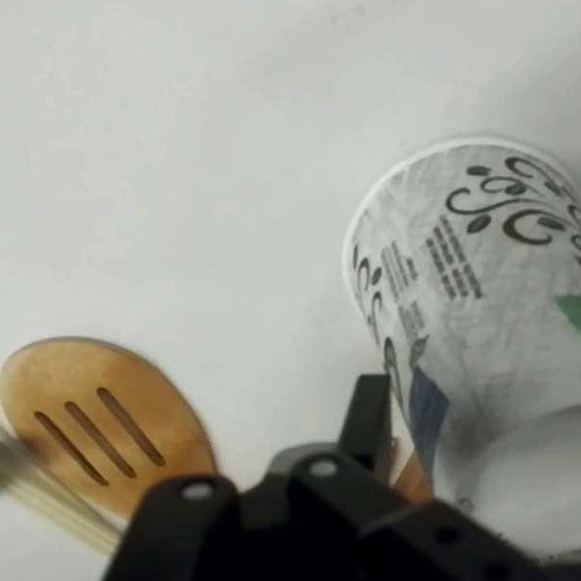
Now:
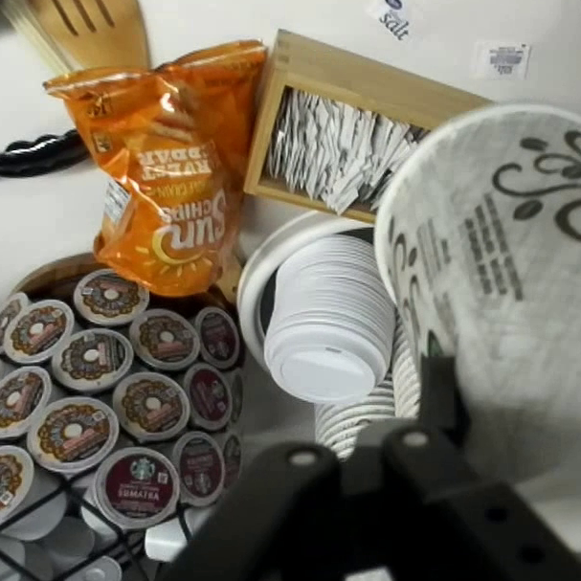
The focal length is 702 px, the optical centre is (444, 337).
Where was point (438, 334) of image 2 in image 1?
moved
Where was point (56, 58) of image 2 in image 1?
[77, 517]
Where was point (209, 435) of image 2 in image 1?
out of view
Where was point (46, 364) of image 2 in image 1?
out of view
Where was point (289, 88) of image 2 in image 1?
hidden
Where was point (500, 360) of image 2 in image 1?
moved
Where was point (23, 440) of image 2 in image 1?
out of view
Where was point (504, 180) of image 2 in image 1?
moved
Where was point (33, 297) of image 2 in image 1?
out of view
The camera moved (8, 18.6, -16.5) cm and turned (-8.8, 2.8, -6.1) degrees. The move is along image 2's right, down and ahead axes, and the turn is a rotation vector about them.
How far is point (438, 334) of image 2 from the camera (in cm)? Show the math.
In image 1: it moved, so can't triangulate
Depth ~ 16.8 cm
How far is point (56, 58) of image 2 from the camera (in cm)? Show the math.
In image 1: (77, 517)
Lens distortion: small
Corrected for the turn = (77, 517) rotated by (8.8, -2.8, 6.1) degrees = (30, 368)
Parallax in y = 368 - 58 = 310 px
Pixels from centre = 368 - 337 = 31 px
Depth = (focal length * move down - pixels from centre * move ahead) / parallax = (702 * 18.6 - 31 * (-16.5)) / 310 = (13057.2 - (-511.5)) / 310 = 13568.7 / 310 = 43.8 cm
